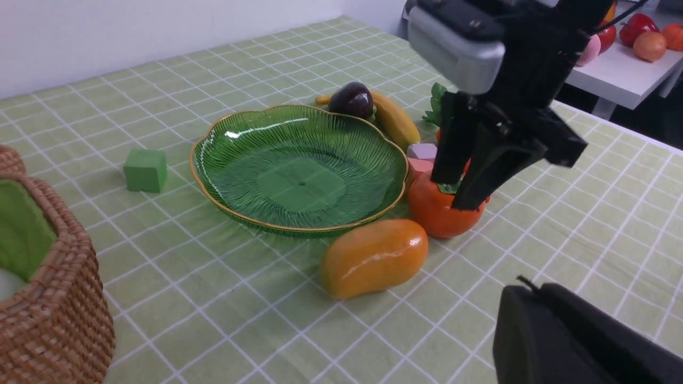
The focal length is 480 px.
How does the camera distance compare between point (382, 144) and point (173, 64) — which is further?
point (173, 64)

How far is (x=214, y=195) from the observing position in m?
0.518

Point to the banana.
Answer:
(395,120)

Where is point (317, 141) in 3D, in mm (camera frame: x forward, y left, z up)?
(653, 38, 77)

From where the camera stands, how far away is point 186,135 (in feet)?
2.121

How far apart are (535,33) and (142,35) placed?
24.98 inches

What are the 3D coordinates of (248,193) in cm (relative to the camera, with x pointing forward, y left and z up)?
(56.4, 11.4, 0.5)

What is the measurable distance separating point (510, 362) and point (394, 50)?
90.5 cm

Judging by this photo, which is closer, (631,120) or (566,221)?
(566,221)

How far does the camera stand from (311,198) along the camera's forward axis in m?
0.580

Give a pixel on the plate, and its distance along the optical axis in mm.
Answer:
(299, 182), 604 mm

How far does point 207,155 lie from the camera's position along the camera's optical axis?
0.562 m

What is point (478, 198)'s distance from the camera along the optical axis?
369 millimetres

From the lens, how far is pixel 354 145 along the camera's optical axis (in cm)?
64.1

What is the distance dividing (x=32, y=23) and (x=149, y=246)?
38.4cm

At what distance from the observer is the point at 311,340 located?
41.7cm

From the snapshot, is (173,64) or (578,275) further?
(173,64)

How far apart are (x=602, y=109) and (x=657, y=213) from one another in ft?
1.223

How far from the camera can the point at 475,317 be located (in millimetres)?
466
